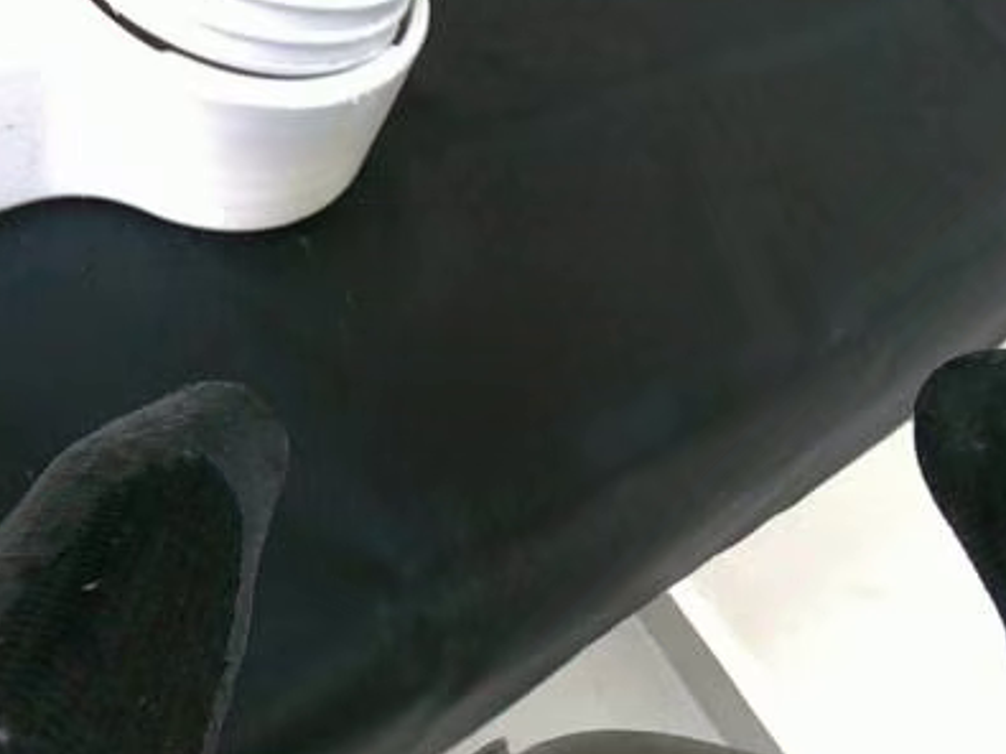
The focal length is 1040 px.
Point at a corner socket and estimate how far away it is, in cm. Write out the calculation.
Position in the image: (235, 123)
Edge pixels: (45, 115), (391, 105)
Size in pixels = sqrt((391 - 45)^2 + (115 - 105)^2) = 346 px
Actual size ≈ 6.3 cm
Distance = focal length * actual size / size in pixels = 1040 * 6.3 / 346 = 18.9 cm
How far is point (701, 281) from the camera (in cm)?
25.2
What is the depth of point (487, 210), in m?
0.24
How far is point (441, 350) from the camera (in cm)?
21.7
